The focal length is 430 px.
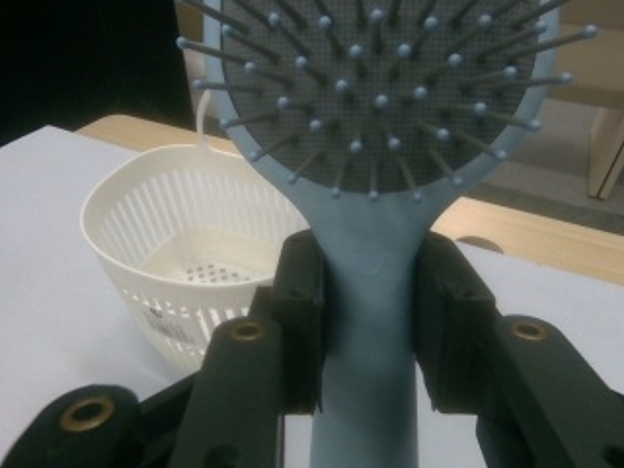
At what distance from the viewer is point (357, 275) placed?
8.8 centimetres

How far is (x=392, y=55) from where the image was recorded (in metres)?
0.075

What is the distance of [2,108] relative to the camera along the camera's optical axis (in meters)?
1.134

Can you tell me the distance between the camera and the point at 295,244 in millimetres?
97

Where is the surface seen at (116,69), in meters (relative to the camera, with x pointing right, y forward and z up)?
(-0.663, 1.456, 0.560)

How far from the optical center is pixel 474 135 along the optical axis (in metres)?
0.079

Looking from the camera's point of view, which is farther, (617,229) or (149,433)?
(617,229)

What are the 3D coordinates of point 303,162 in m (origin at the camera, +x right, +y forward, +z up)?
(-0.002, 0.081, 0.014)

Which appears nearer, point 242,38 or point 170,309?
point 242,38

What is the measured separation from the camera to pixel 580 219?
1434mm

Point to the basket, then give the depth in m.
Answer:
[178,256], 0.338 m

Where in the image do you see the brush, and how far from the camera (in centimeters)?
(373, 117), 7.9 centimeters

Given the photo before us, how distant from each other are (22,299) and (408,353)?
351 mm

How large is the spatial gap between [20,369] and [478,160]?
0.327m

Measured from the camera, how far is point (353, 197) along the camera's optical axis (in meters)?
0.084

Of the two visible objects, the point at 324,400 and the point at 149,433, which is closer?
the point at 149,433

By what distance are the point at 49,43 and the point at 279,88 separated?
1.446m

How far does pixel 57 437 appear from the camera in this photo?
0.054m
